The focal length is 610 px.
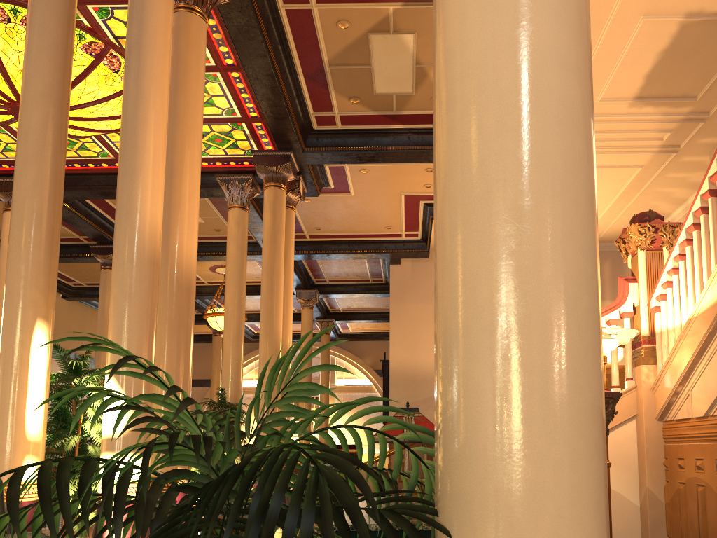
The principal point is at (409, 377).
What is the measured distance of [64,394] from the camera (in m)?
1.35

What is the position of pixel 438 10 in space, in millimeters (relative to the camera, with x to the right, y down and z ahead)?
(60, -808, 1342)

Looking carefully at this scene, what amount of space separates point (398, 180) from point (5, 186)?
22.6 feet

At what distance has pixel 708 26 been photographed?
7584mm

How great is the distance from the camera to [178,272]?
18.2 ft

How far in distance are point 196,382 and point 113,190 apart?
53.9 ft

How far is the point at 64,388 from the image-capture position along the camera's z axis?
17.2ft

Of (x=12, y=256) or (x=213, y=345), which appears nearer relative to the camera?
(x=12, y=256)

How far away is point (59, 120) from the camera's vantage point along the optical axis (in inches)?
195

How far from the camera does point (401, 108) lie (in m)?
9.13

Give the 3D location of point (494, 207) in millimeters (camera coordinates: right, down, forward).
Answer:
(166, -330, 1177)

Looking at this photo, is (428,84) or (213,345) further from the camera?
(213,345)

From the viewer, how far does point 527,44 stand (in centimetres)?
120

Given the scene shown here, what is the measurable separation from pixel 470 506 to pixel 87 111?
361 inches

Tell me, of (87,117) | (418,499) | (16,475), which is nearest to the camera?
(16,475)

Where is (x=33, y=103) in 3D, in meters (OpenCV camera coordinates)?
(-3.00, -2.18, 4.85)

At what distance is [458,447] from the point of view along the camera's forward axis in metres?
1.17

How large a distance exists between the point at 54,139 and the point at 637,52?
7081mm

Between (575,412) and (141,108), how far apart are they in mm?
4958

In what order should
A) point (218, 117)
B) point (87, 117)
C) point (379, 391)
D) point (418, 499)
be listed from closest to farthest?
point (418, 499) → point (87, 117) → point (218, 117) → point (379, 391)

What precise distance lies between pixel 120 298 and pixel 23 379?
937 millimetres

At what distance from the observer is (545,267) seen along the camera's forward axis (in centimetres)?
115
